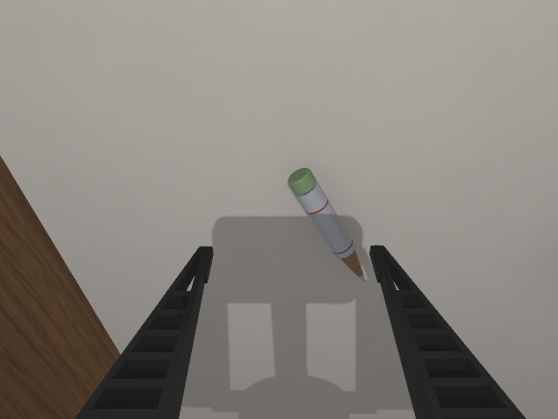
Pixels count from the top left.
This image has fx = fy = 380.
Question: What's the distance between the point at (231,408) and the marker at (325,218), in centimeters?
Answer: 23.5 cm

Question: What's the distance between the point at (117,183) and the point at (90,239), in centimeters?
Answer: 4.9 cm

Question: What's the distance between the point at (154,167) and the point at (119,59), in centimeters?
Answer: 5.6 cm

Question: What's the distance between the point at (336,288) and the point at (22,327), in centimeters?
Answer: 178.9 cm

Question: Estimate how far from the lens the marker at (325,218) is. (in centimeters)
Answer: 20.3 cm

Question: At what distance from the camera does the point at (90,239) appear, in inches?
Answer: 9.3 in

